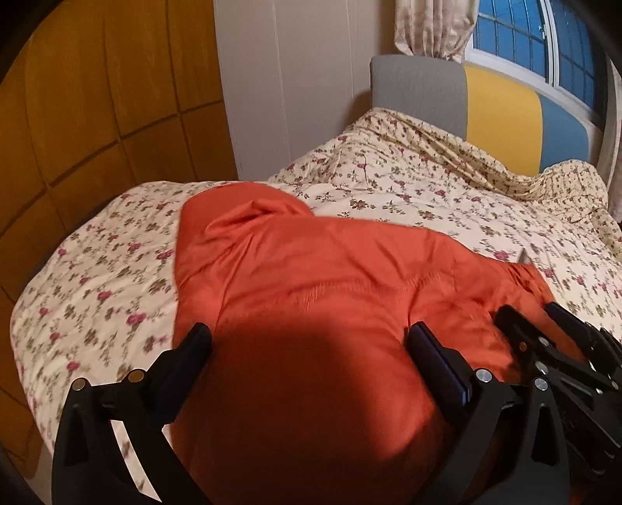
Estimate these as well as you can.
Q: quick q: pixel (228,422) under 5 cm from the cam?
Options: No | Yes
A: No
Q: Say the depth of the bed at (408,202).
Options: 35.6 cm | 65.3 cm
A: 35.6 cm
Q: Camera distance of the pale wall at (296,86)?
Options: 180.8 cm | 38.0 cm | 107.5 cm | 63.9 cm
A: 107.5 cm
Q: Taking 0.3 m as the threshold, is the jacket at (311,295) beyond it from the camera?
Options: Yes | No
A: No
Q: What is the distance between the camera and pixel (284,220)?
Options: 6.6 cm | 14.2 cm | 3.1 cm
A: 14.2 cm
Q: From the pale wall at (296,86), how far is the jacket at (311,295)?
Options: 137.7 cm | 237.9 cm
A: 137.7 cm
